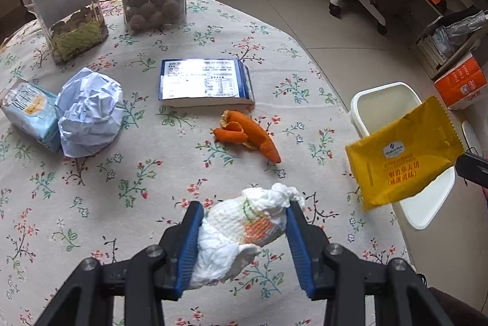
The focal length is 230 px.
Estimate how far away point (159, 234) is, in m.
0.179
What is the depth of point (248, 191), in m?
0.113
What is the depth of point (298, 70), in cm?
28.8
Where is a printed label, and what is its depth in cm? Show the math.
Pixel: (205, 83)
Opposite edges: (161, 79), (238, 77)
Size in the image = sqrt((238 - 161)^2 + (79 - 77)^2) = 77 px
Physical size: about 8.3 cm
Depth = focal length * physical size / size in the image = 230 * 8.3 / 77 = 24.8 cm
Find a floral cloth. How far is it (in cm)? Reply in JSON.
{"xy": [70, 214], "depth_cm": 16.5}
